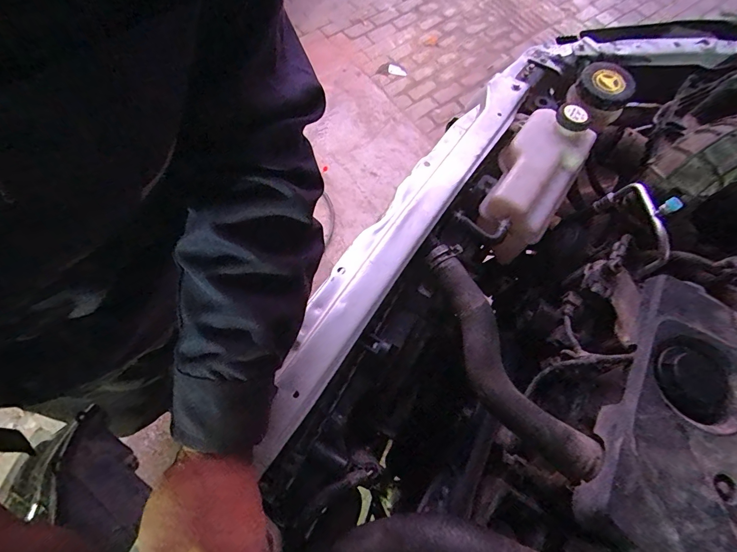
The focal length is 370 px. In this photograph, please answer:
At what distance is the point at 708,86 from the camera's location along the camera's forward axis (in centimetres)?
70.1

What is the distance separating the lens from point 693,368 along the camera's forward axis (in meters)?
0.410

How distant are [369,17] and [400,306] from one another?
99.00 inches

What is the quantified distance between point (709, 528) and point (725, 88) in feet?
2.295

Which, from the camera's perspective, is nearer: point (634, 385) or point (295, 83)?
point (295, 83)

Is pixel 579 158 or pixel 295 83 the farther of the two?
pixel 579 158

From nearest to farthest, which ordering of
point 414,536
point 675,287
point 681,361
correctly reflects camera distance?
point 414,536 < point 681,361 < point 675,287

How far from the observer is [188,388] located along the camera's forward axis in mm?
263

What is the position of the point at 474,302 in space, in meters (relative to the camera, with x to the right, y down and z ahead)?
(0.127, 0.032, 0.450)

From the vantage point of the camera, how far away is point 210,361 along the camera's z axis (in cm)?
26.3

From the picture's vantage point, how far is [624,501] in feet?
1.146

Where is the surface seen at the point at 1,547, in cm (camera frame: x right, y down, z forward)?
(-23.0, 17.0, 23.4)

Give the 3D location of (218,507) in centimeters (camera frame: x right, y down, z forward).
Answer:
(-9.9, 15.2, 24.6)

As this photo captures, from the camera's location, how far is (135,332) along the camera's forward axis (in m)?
0.325

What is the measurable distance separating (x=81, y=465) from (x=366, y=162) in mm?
1603

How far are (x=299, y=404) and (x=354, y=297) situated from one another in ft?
0.410

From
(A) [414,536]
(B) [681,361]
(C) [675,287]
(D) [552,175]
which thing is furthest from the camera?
(D) [552,175]

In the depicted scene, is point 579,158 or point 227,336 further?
point 579,158

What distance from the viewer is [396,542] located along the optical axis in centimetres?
37.7

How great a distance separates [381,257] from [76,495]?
0.407 metres

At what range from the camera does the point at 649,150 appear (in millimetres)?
708

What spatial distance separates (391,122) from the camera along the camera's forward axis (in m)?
2.049

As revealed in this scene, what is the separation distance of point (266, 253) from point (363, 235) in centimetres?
21.2
